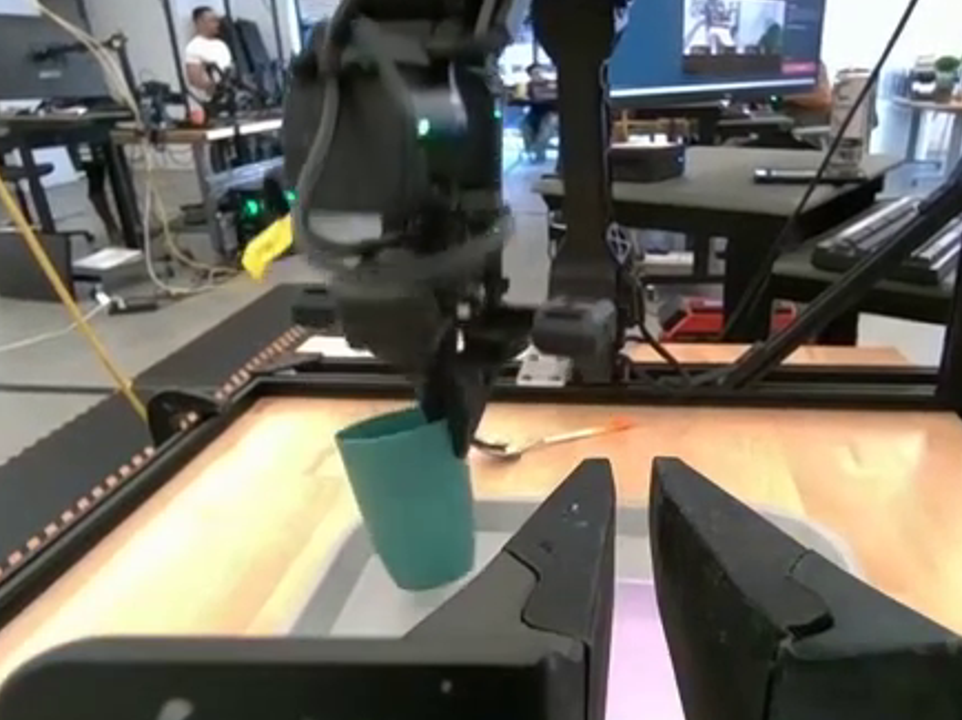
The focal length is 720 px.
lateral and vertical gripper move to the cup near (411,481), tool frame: 10.1 cm left, then 15.1 cm down.
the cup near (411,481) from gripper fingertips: 33.9 cm.
